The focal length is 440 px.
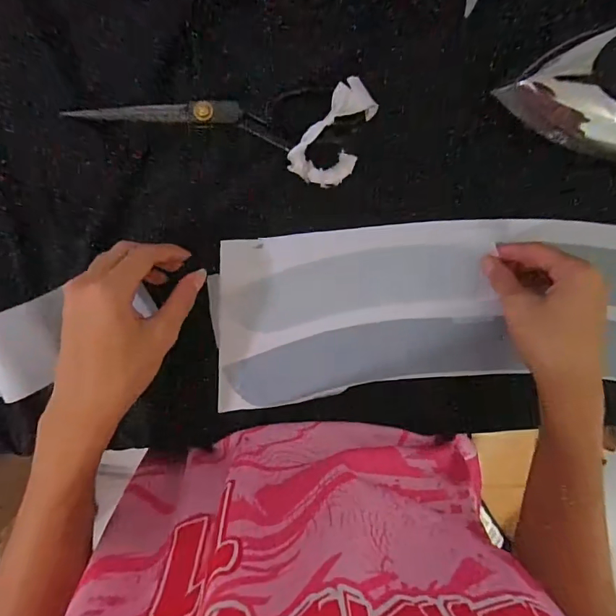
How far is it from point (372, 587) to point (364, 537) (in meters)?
0.030

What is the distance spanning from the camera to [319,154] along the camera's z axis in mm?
376

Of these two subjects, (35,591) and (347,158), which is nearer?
(35,591)

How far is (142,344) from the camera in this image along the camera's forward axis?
0.289 m

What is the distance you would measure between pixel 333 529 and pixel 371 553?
0.023 meters

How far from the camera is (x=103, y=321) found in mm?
276

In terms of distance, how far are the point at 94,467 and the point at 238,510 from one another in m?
0.096

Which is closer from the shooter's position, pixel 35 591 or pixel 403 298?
pixel 35 591

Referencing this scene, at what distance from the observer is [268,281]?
38.2cm

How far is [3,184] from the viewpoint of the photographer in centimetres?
36.7

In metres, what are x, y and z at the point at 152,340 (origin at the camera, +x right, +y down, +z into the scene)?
(-0.105, 0.022, 0.294)

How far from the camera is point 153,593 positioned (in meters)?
0.241

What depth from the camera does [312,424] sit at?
0.367 meters

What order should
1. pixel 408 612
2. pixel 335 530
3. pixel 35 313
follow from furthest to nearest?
1. pixel 35 313
2. pixel 335 530
3. pixel 408 612

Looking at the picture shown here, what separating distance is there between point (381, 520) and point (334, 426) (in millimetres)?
112

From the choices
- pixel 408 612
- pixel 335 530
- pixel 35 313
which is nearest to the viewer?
pixel 408 612

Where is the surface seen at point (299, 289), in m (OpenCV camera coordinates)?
(-0.007, -0.016, 0.388)

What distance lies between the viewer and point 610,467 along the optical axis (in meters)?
0.745

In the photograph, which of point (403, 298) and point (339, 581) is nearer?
point (339, 581)

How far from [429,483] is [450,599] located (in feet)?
0.418

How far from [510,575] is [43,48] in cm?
50.7

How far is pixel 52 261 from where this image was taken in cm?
37.0

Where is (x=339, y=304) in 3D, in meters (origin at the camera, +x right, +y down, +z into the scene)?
(0.028, -0.003, 0.392)
